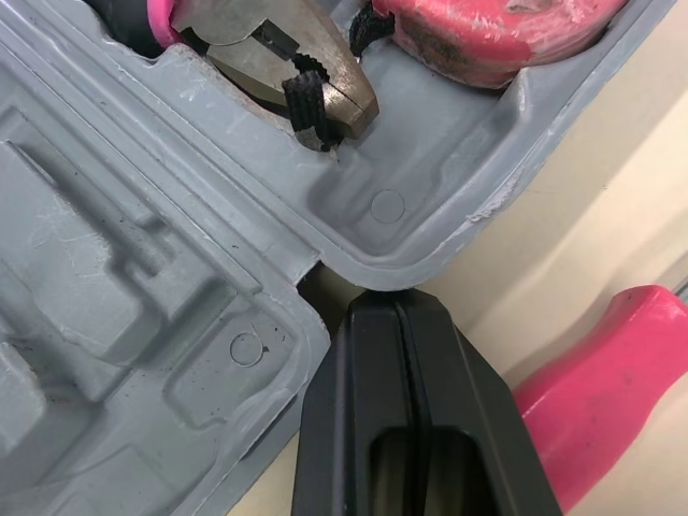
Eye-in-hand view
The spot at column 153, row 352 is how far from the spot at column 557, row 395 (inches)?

~3.3in

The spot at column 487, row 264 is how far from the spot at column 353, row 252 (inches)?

~1.3in

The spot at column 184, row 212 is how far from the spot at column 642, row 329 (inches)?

~3.7in

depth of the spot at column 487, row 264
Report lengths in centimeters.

~9.8cm

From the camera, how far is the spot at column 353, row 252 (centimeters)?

~8.6cm

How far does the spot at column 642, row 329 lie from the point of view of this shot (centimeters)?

~8.0cm

